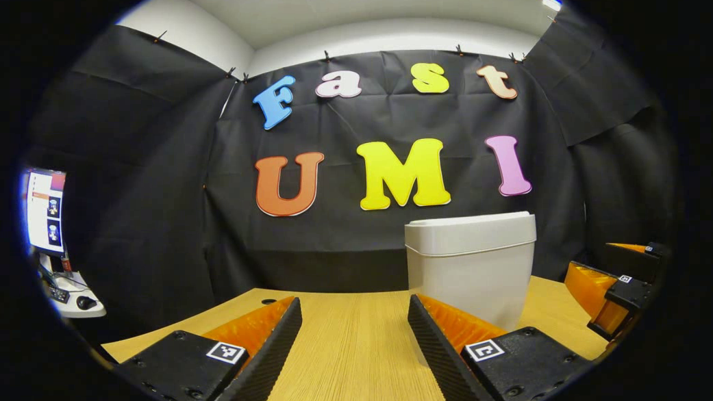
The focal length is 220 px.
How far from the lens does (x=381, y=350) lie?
12.86 inches

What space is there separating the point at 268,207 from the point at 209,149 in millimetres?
413

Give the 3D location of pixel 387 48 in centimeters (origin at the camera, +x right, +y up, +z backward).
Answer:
(16.6, 95.1, -92.0)

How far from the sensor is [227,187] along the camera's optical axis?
0.773m

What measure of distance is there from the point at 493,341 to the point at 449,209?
71.6 centimetres

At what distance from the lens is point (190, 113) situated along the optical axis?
2.109 feet

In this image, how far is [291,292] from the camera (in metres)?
0.698

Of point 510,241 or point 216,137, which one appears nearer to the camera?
point 510,241

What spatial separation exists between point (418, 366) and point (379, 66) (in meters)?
1.219

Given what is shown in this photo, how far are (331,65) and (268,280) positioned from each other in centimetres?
115.3

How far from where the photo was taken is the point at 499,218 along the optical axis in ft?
0.773

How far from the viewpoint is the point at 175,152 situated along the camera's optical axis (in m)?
0.605

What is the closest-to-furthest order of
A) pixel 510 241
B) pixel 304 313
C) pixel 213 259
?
pixel 510 241, pixel 304 313, pixel 213 259

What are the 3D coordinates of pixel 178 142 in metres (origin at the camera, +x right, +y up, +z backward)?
(-0.691, 0.265, -0.612)

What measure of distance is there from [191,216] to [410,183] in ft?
2.786

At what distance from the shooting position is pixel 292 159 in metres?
0.824

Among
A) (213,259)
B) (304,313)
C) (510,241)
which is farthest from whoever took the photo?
(213,259)

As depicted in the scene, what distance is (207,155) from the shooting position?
759mm

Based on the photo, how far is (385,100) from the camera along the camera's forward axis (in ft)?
2.746

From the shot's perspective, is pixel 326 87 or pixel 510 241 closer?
pixel 510 241

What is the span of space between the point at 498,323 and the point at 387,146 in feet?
2.370

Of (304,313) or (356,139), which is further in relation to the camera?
(356,139)

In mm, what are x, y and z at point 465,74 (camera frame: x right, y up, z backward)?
(538, 719, -820)
